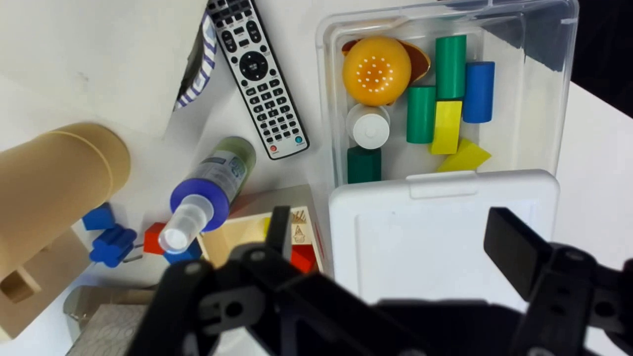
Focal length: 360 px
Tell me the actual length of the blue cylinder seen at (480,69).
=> Probably 62 millimetres.
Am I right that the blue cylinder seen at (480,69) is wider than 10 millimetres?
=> Yes.
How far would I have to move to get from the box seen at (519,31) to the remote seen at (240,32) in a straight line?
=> Roughly 287 millimetres in a straight line.
